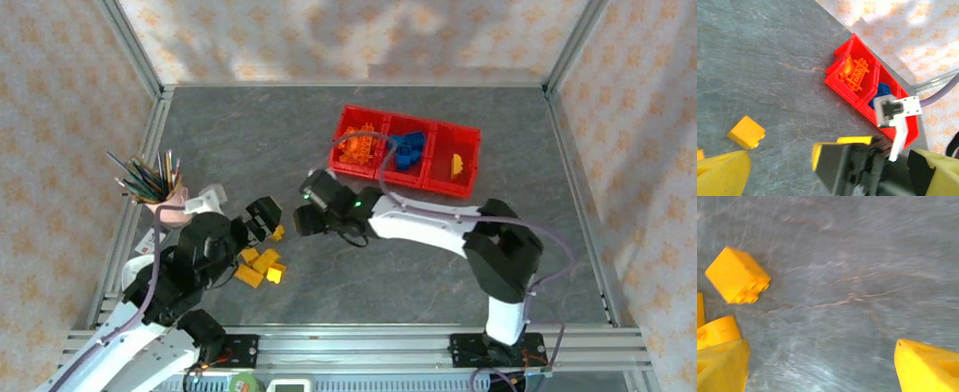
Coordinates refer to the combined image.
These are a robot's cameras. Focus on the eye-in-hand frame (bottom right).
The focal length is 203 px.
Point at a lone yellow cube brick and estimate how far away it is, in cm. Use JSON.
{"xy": [738, 276], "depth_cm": 16.8}
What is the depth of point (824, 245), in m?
0.184
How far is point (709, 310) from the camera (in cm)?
20.9
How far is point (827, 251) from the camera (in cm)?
18.3
